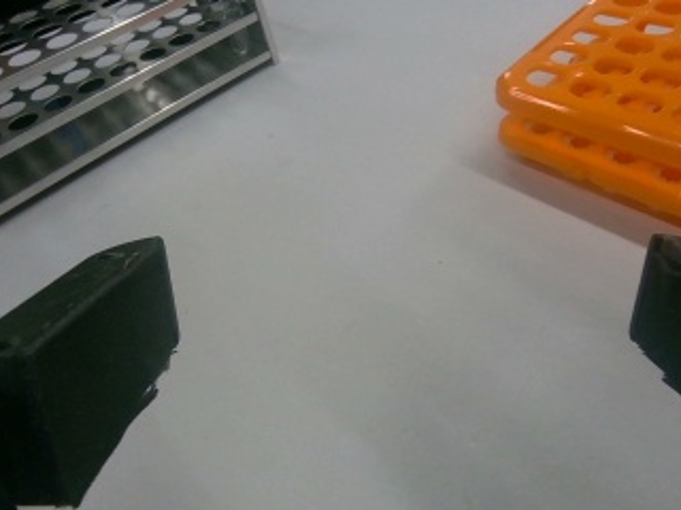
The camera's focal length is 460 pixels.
How much farther away does point (601,205) sit than point (128,358)? Round it. Reply in plain English.

Around 0.14m deeper.

Going by depth from the camera, is point (109,372) the nearer one relative to point (601,313)? (Y/N)

Y

Need depth of point (143,103) from the camera. Round it. Reply in plain English.

Approximately 0.33m.

how about point (560,137), is it farther than 0.13m from the camera
(Y/N)

Y

